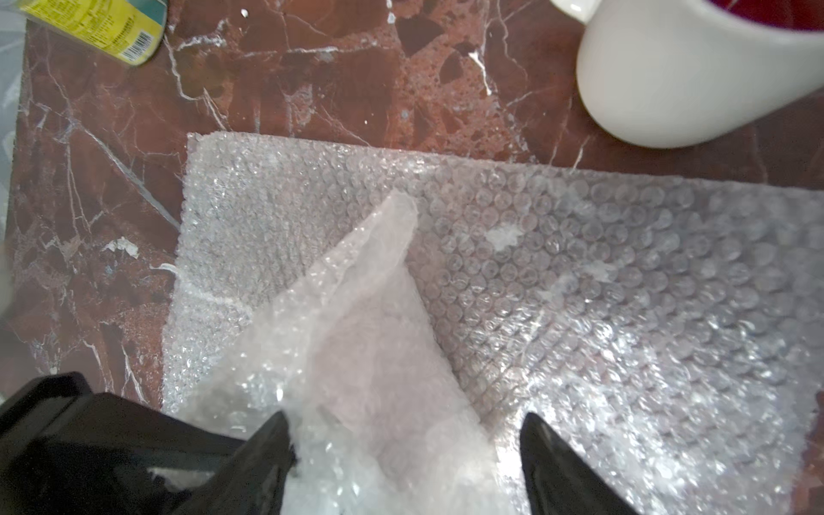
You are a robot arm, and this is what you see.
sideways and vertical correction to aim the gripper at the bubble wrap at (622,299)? 4.4 in to the right and 0.2 in up.
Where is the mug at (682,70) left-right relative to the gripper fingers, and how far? 3.4 in to the right.
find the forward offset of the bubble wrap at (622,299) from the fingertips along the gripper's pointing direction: Approx. 2.5 in.
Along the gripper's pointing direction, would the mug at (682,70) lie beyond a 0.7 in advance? Yes.
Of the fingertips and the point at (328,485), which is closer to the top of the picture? The fingertips.
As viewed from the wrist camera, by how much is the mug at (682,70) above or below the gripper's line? 3.8 in up.
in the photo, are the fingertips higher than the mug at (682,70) No.
